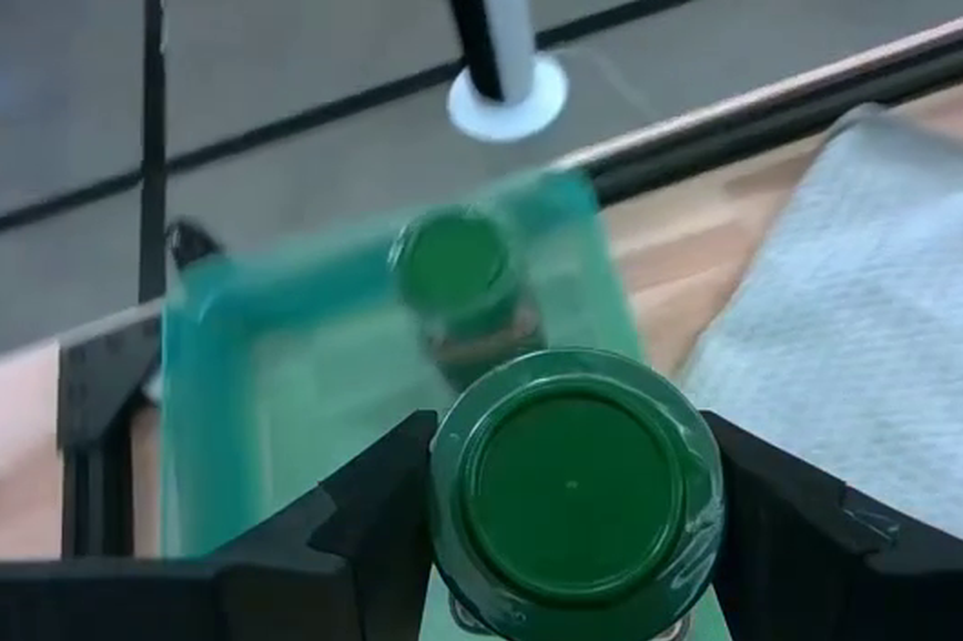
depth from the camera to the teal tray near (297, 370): 30.5 centimeters
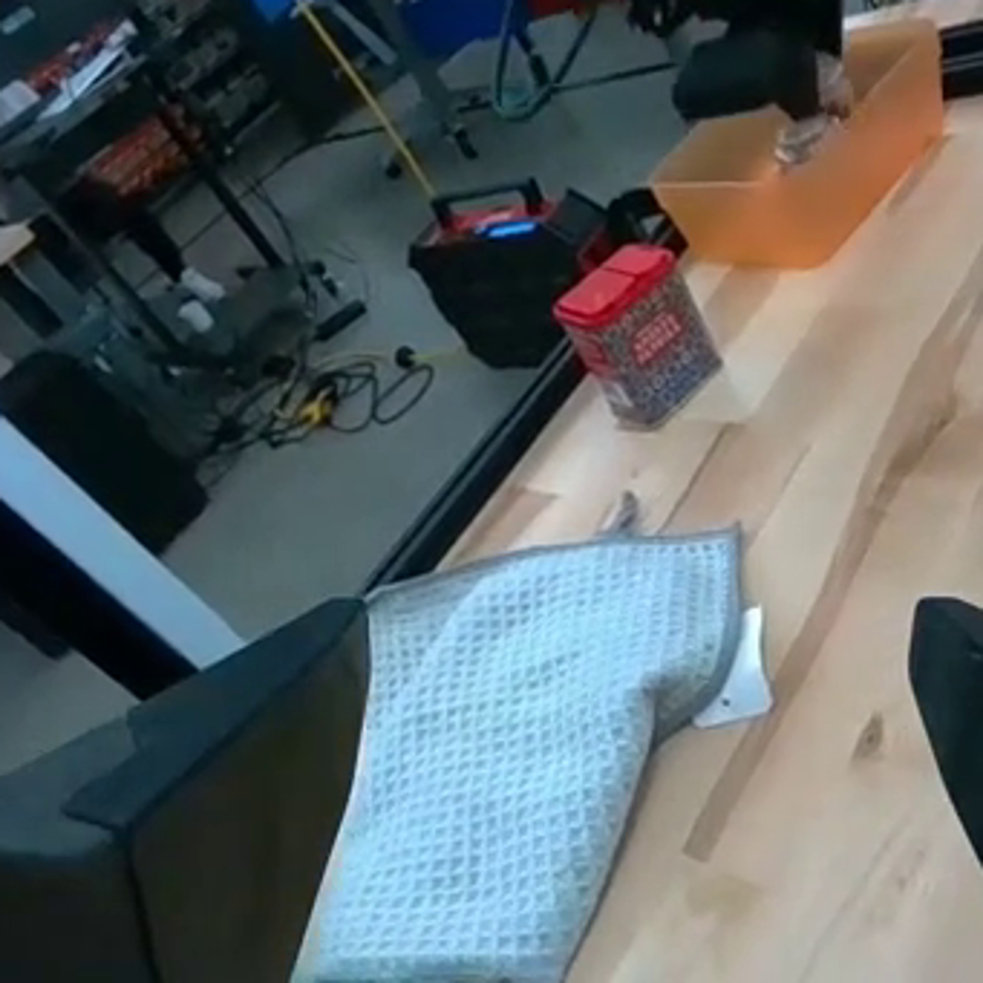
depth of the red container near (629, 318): 51.3 centimeters
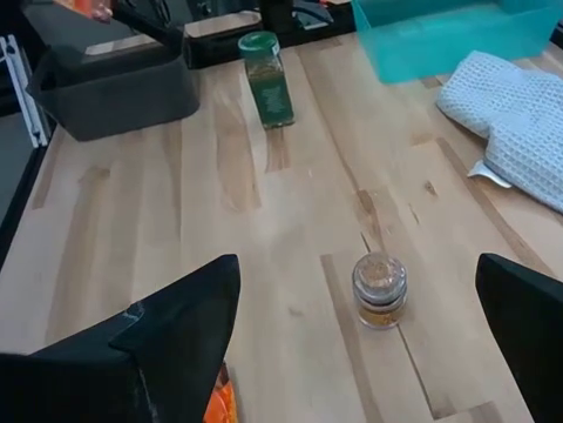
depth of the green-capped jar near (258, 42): 41.8 centimeters
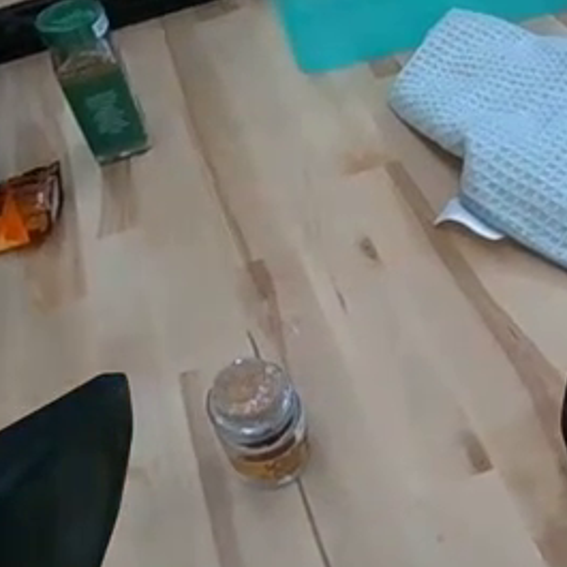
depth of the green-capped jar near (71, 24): 44.5 centimeters
